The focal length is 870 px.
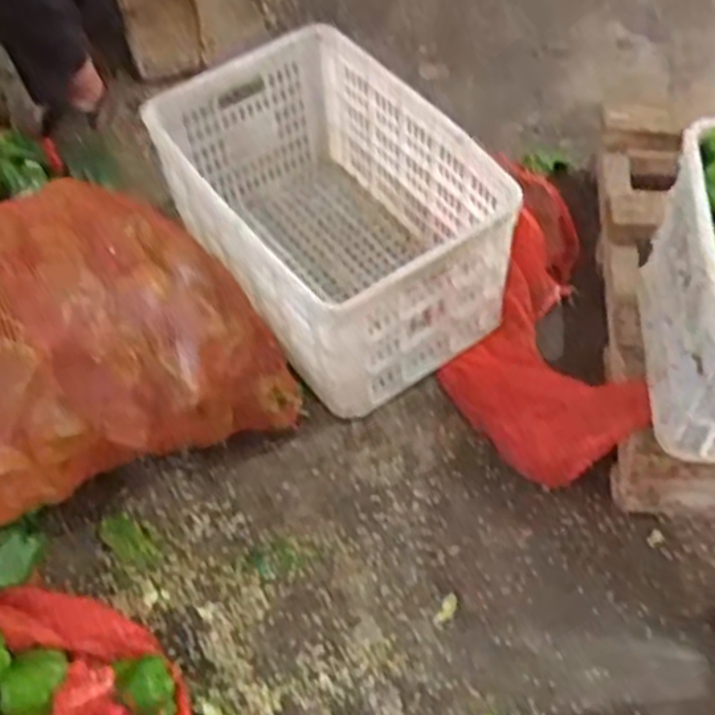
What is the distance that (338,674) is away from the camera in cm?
111.7

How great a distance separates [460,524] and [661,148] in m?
0.807

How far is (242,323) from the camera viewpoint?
1.268 metres

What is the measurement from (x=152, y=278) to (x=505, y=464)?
0.560 m

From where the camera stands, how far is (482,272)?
1.270 metres

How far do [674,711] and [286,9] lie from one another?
5.213 feet

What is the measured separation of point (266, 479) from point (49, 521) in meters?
0.298

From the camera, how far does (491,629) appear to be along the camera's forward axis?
1157mm

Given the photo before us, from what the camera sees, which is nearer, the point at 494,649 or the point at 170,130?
the point at 494,649

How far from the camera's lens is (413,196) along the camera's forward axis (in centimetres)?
146.2

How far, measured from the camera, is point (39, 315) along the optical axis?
1.117 m

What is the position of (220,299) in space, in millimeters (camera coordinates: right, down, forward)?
(-188, -79, 1244)

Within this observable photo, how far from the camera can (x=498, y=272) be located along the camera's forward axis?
1303mm

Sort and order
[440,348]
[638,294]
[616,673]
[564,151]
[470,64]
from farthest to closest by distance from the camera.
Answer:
[470,64]
[564,151]
[440,348]
[638,294]
[616,673]

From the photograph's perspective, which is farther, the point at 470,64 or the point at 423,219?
the point at 470,64

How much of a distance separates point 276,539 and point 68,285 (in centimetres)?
43.9

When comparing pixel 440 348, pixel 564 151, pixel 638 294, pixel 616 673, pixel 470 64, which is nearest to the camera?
pixel 616 673

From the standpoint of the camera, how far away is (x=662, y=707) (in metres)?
1.079

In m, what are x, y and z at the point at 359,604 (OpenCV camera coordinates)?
(0.005, 0.339, 1.179)

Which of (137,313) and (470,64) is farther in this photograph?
(470,64)

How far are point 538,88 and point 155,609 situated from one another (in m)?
1.289

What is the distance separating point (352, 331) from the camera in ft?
3.981

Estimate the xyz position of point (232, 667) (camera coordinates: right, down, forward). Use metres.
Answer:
(-0.160, 0.403, 1.127)
